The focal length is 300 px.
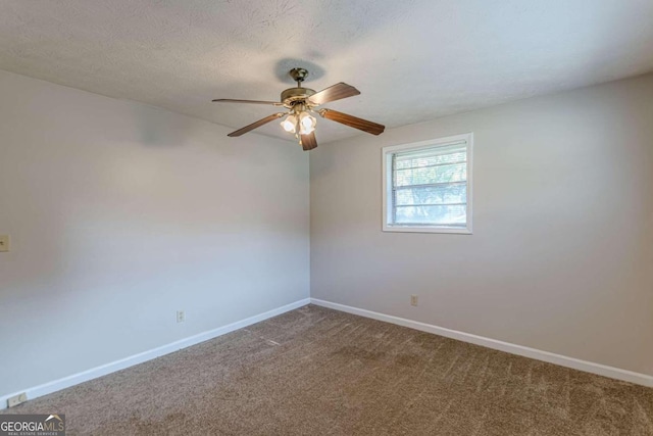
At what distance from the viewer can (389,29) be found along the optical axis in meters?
1.71

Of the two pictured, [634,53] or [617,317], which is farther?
[617,317]

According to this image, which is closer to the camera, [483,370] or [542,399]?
[542,399]

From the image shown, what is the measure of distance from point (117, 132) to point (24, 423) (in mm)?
2206

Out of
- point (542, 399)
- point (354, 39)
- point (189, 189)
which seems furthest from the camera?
point (189, 189)

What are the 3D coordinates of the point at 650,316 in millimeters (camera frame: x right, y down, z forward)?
(2456, 743, 2299)

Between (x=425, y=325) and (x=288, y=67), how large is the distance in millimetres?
2959

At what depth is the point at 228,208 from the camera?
3.48m

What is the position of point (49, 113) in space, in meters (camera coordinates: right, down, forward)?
(-2.11, -0.79, 2.31)

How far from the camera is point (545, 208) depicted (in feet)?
8.83

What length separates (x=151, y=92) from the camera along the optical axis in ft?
8.28

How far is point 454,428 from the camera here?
1.90m

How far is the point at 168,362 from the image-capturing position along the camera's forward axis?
2.77 metres

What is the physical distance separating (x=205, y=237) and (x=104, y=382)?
1.47m

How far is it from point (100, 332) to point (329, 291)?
2.63 meters

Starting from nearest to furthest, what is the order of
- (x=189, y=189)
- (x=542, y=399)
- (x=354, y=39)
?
(x=354, y=39) < (x=542, y=399) < (x=189, y=189)

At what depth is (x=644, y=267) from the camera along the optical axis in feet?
7.59

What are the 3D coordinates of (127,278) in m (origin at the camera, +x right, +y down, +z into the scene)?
(-1.78, 0.54, 2.71)

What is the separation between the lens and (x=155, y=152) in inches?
114

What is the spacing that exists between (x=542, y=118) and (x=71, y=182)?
3.99 metres

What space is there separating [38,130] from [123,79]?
74 cm

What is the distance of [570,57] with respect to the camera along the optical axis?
2035 mm

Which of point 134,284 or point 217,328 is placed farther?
point 217,328
